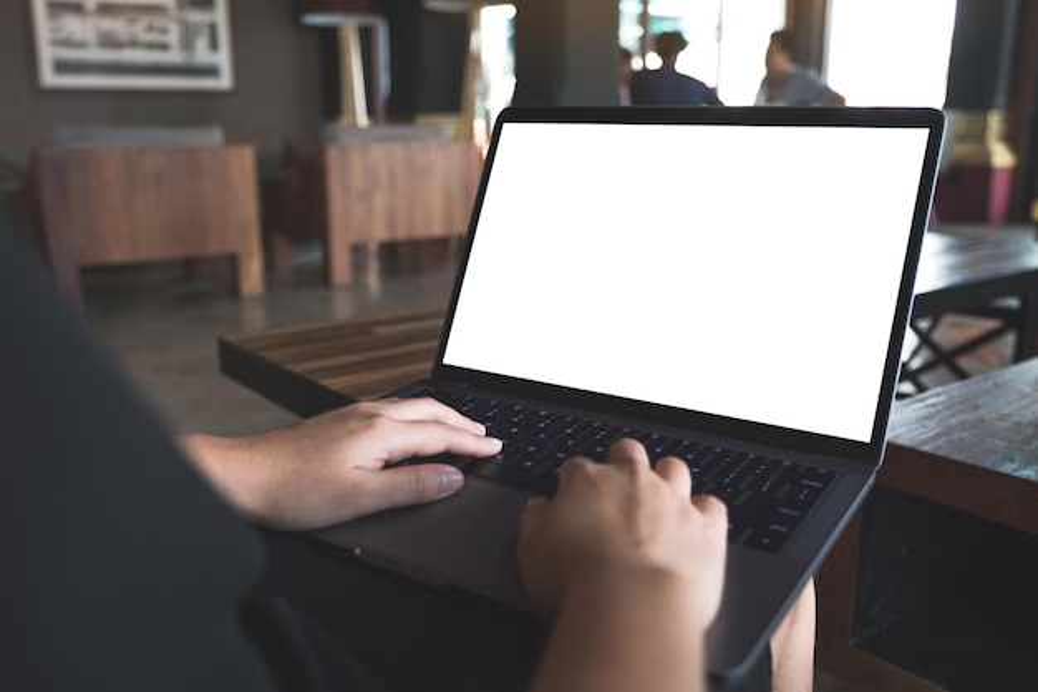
(1) Measure how far the laptop keyboard at 710,465 and the surface at 881,500 are from each other. Answer in a sentence.
Solution: It comes to 353 millimeters.
(2) Measure how far the surface at 902,194 and the surface at 214,578 are from each other. Answer in a sentence.
Solution: It comes to 444 millimeters.
(3) Please report the distance between the lens and the laptop keyboard. Answer in a sentence.
Solution: It's about 733 millimeters away.
(4) Let me know how far beyond the surface at 214,578 the surface at 476,277 sits along the viewing direction. Answer in a sentence.
Solution: The gap is 420 millimeters.
(5) Please verify whether the lens is less than 2000 millimeters from the surface at 881,500.
Solution: Yes.
